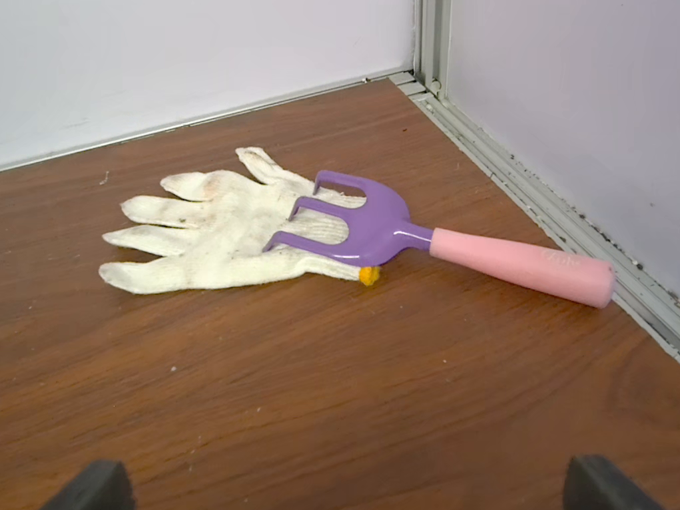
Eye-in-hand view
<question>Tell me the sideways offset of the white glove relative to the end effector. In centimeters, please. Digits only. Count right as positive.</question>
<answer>-8.9</answer>
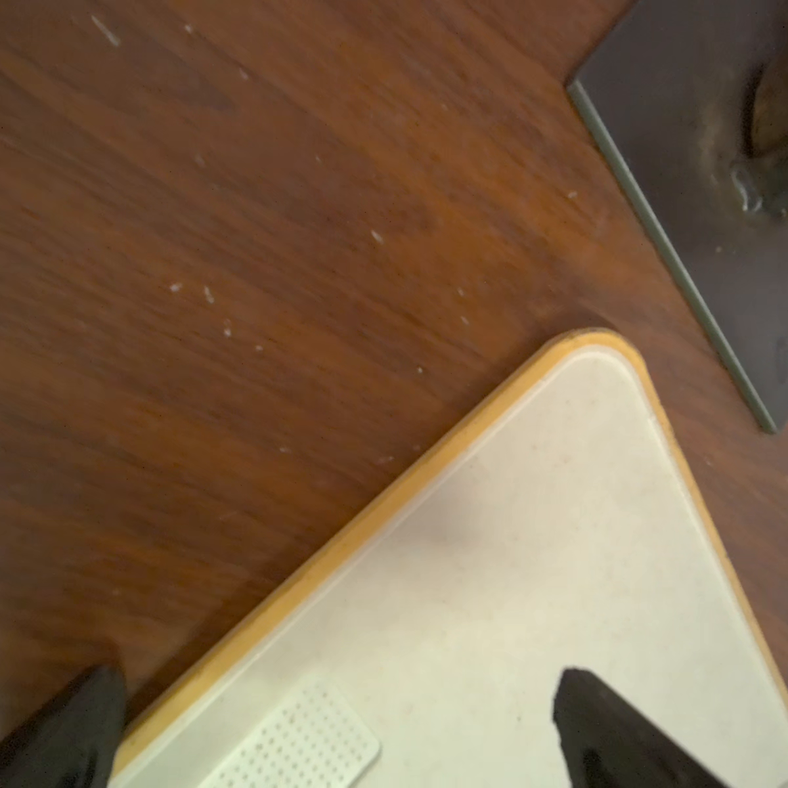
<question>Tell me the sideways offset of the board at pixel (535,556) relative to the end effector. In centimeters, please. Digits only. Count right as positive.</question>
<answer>5.8</answer>
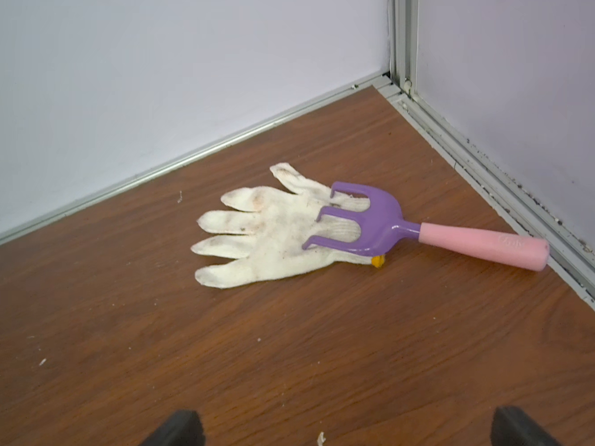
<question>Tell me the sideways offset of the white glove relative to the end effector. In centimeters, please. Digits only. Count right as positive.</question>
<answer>-7.3</answer>
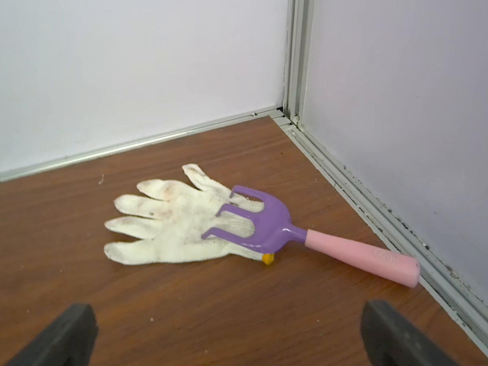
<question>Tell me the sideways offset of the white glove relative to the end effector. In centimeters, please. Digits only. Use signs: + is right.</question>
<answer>-5.6</answer>
